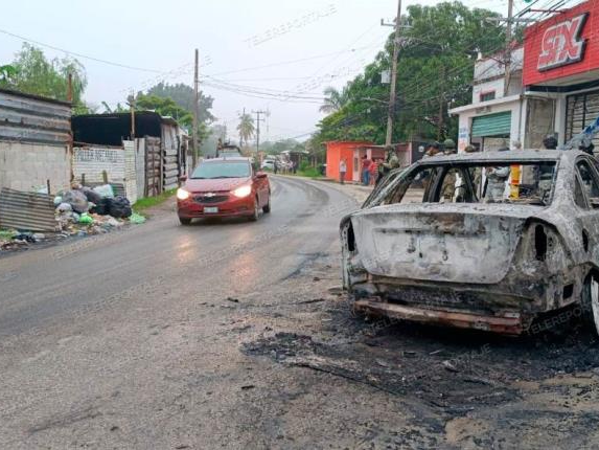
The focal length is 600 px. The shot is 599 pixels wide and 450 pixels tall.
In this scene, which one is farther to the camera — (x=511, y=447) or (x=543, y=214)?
(x=543, y=214)

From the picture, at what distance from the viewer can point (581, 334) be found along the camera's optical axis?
459cm

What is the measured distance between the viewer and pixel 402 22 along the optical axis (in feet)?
129

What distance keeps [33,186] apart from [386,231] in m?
12.9

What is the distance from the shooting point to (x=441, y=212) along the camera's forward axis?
4.24 m

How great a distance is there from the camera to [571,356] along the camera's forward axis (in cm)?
421

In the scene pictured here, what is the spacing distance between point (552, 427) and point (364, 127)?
4516 centimetres

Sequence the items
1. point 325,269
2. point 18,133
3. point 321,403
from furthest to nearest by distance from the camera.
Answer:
1. point 18,133
2. point 325,269
3. point 321,403

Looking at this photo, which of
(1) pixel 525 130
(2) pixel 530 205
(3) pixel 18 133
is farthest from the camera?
(1) pixel 525 130

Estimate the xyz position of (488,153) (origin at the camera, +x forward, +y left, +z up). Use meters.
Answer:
(5.40, -1.74, 0.66)

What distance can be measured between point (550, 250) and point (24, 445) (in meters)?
3.33

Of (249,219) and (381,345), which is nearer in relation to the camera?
(381,345)

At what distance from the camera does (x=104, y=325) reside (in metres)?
5.49

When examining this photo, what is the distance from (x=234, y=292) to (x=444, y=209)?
3124mm

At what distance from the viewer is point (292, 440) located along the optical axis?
309 cm

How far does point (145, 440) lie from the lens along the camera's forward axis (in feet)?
10.4

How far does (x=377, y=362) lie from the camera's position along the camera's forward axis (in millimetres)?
4195

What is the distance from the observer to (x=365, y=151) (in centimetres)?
4300

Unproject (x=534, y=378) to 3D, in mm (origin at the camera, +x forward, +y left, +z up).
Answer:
(3838, -1545, -1007)

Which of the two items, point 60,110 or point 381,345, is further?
point 60,110

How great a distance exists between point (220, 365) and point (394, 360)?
1233 millimetres

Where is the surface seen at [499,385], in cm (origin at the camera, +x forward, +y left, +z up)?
(373, -127, -102)

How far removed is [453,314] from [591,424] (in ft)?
4.07
